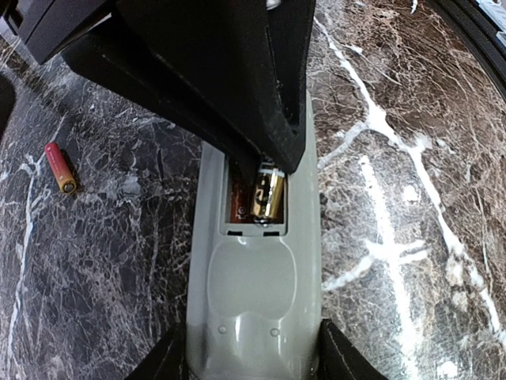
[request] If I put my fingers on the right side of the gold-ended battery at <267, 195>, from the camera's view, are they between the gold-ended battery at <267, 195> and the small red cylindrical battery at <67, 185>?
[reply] no
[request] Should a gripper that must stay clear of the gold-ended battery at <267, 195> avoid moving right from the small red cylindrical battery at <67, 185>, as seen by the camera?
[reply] yes
